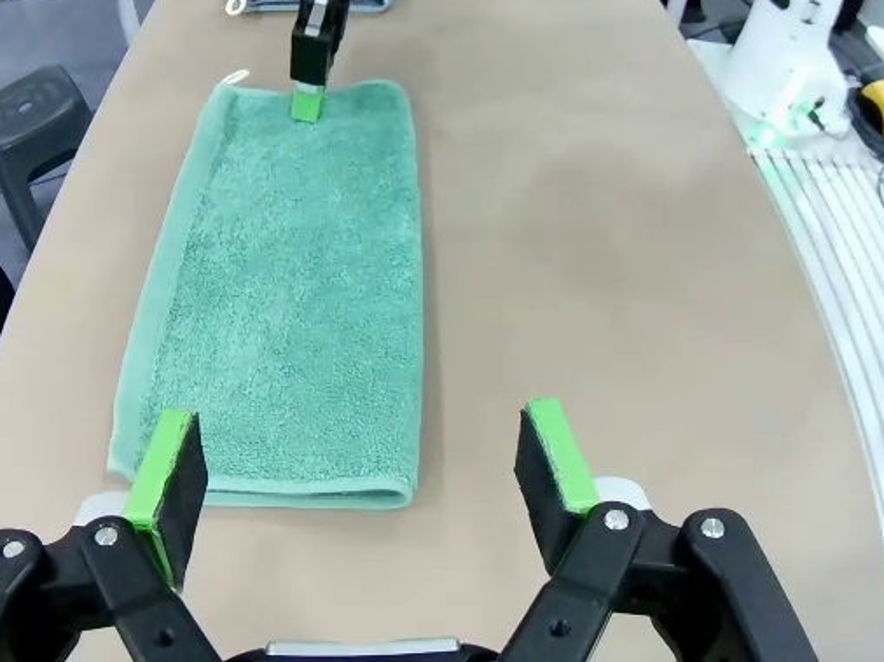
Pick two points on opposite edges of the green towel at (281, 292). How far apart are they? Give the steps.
Real size ≈ 18.4 cm
Edge pixels: (143, 287), (421, 298)
Size in pixels = sqrt((421 - 143)^2 + (298 - 287)^2) = 278 px
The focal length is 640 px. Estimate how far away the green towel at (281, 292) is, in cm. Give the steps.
Depth = focal length * real size / size in pixels = 640 * 18.4 / 278 = 42.4 cm
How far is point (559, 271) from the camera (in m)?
0.419
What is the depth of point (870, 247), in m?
0.599
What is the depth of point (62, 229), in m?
0.460
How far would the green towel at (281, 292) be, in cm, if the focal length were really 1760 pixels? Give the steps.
Depth = focal length * real size / size in pixels = 1760 * 18.4 / 278 = 116.5 cm
